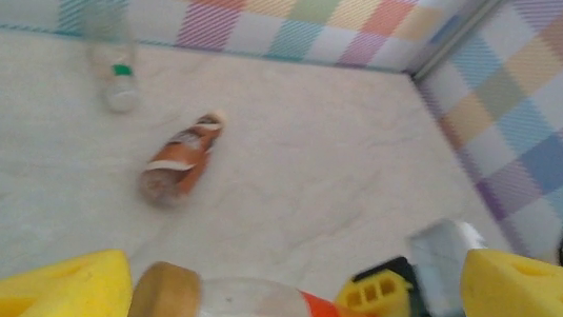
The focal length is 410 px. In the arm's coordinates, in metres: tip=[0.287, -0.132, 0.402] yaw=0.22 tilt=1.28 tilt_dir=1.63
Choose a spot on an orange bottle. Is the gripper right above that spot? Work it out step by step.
Orange bottle: at (179, 162)
Going straight down, the gripper lands: below the image
Offset right in the image: about 0.016 m
Offset up in the image: about 0.258 m
Image right, in the arm's axes = (cos(yaw), sin(yaw)) = (cos(0.22), sin(0.22)) = (0.976, 0.218)
Image up, in the arm's axes = (-sin(yaw), cos(yaw)) = (-0.218, 0.976)
Move = offset right * image right + offset up * image up = 0.016 * (0.976, 0.218) + 0.258 * (-0.218, 0.976) = (-0.041, 0.255) m
New position = tip + move = (0.287, -0.132) + (-0.041, 0.255) = (0.246, 0.123) m
Length of the move = sqrt((-0.041)^2 + 0.255^2) = 0.258 m
Lined up (within 0.02 m)? 0.258 >= 0.02, so no
